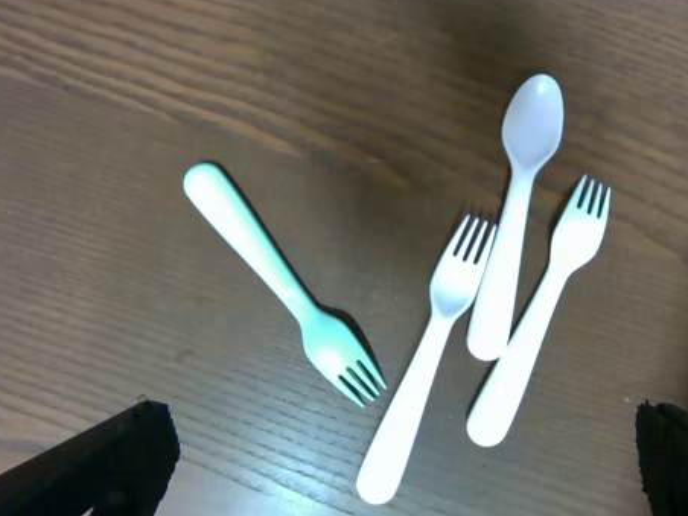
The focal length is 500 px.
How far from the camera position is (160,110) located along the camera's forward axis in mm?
289

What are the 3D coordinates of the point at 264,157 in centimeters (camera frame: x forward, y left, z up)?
(28.2, 4.4, 5.6)

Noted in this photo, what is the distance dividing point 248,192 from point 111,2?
5.39 inches

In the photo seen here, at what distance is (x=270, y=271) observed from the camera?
10.76 inches

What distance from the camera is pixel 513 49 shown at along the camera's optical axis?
0.908 feet

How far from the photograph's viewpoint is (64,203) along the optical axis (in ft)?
0.945

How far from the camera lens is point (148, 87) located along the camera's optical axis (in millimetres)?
290

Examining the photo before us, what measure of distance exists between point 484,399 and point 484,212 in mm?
102

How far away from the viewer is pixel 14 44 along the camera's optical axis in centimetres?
29.8

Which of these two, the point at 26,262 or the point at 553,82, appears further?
the point at 26,262

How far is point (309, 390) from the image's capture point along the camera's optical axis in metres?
0.270

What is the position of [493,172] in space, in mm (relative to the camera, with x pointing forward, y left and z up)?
(272, -85, 48)

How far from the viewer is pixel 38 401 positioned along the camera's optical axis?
28.0cm

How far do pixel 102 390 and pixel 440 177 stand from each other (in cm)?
21.6

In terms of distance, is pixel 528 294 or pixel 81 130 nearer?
pixel 528 294

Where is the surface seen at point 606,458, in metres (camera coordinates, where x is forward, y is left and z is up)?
(0.255, -0.143, -0.110)

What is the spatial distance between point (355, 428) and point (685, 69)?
0.282 meters

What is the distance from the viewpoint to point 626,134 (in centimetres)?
26.8

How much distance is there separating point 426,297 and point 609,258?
0.106 meters

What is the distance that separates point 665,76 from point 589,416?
0.202 m

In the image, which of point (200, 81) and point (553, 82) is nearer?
point (553, 82)
